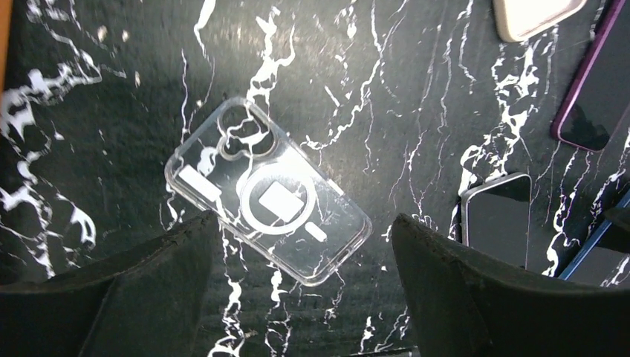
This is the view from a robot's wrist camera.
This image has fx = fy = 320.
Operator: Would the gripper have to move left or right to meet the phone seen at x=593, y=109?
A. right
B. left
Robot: A
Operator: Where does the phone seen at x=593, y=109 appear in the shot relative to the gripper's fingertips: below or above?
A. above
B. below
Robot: A
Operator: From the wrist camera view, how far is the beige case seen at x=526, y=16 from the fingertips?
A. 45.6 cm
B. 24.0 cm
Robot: B
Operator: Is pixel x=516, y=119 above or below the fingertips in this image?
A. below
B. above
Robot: B
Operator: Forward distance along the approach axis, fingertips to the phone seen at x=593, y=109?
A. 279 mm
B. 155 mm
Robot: B
